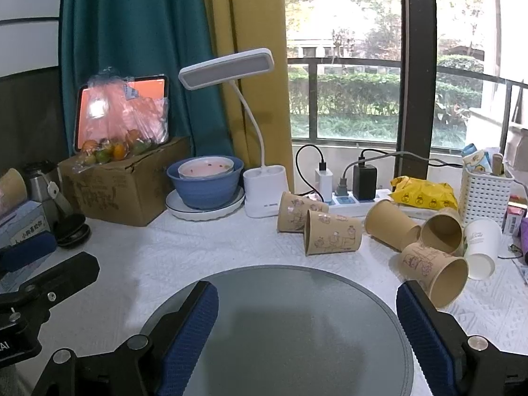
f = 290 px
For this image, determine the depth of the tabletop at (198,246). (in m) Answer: 0.478 metres
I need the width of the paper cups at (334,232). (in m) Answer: 0.060 metres
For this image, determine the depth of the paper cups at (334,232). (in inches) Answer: 17.2 inches
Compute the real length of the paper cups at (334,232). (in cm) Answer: 9.1 centimetres
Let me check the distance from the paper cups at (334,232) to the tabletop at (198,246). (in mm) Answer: 234 millimetres
